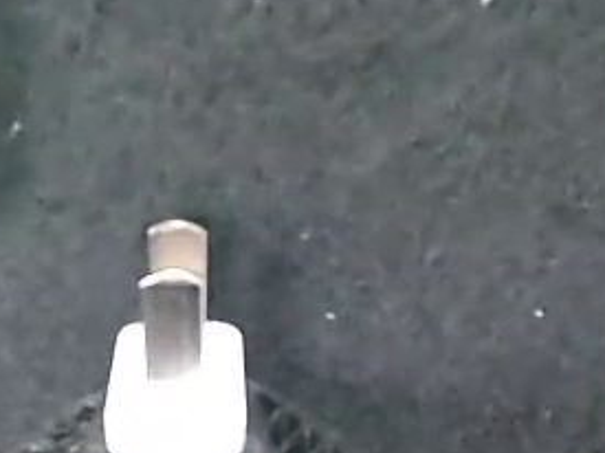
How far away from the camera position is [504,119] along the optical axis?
116mm

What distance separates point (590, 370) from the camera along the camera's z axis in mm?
125

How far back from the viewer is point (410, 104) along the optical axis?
0.114m

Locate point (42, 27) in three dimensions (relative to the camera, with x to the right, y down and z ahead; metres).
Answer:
(-0.028, -0.021, 0.107)

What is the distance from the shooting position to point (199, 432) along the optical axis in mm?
105

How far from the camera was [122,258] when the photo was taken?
0.378 feet

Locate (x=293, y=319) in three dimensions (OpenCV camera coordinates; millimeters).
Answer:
(-1, 11, 119)

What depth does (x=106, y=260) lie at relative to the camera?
4.53 inches

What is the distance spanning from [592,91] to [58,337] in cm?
6.8

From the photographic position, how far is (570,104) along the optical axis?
0.116 m

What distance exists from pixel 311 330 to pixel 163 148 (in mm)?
28

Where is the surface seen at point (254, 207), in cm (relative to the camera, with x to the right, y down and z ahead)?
(-0.6, -0.2, 11.5)

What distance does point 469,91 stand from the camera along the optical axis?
0.114 m

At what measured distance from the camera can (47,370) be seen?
11.8cm

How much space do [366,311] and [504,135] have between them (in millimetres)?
26

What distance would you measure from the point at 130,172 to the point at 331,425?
0.131 feet
